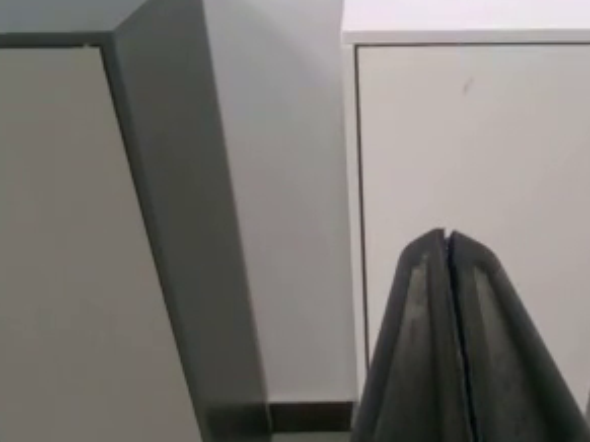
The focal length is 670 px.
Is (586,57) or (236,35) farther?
(236,35)

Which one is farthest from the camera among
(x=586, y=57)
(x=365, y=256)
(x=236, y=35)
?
(x=236, y=35)

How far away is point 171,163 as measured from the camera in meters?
0.617

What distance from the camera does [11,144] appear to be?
0.555 m

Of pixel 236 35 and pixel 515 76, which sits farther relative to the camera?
pixel 236 35

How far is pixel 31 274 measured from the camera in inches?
24.60

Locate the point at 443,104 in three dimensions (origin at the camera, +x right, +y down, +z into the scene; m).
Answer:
(0.109, -0.085, 0.499)

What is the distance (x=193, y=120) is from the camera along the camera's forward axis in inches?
27.17

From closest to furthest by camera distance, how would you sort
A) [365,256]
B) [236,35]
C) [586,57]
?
[586,57]
[365,256]
[236,35]

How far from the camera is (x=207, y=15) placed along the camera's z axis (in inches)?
29.56

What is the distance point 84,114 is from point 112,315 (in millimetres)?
197

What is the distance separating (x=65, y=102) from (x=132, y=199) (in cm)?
8.6

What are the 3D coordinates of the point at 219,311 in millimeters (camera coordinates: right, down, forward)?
(-83, 102, 777)

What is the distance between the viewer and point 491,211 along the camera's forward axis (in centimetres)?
54.6

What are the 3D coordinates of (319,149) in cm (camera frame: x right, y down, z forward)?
(3.0, -8.4, 82.1)

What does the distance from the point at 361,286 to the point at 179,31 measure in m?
0.284

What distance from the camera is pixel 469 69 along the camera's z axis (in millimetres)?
482

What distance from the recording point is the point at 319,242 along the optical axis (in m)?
0.895

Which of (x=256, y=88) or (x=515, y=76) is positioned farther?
(x=256, y=88)

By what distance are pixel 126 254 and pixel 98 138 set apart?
10.7 cm

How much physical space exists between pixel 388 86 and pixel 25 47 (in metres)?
0.252

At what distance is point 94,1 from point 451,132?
299 millimetres

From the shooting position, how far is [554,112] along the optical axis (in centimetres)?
49.4
